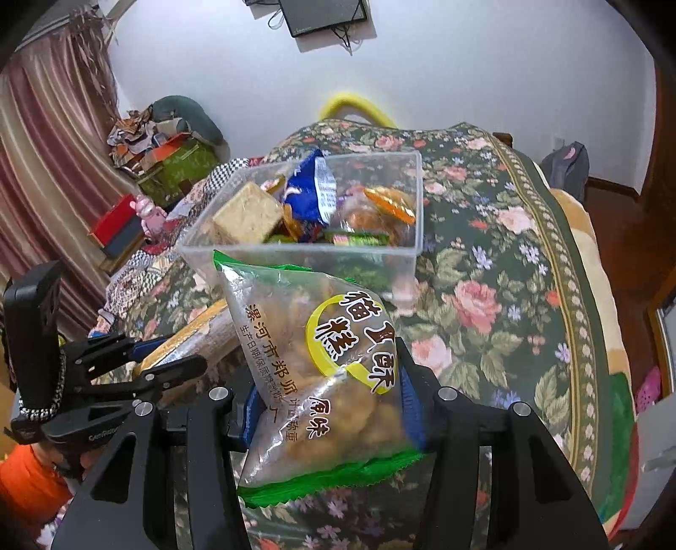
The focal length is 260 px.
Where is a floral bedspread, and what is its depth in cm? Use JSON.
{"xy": [498, 312], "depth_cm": 19.9}
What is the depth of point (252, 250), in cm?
22.6
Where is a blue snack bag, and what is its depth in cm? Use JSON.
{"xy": [311, 188], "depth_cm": 24.4}
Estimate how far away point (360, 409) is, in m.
0.075
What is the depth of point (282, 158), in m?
0.542
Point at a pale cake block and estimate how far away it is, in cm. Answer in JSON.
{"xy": [252, 214], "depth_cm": 25.8}
